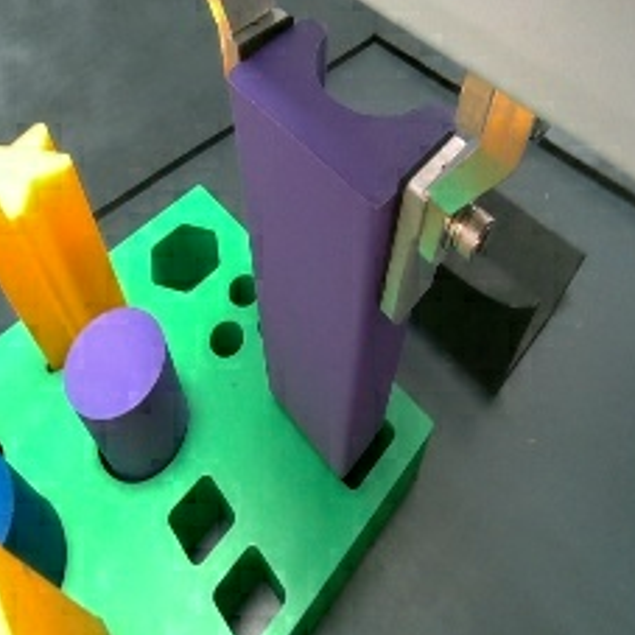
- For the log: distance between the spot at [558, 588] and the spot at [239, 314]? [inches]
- 8.9 in
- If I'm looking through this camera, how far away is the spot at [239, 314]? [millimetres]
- 288 mm
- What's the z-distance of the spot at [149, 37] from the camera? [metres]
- 0.415 m
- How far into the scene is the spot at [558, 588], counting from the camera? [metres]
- 0.259 m
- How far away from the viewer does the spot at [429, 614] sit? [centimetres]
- 25.2 cm
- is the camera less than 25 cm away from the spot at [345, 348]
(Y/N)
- Y
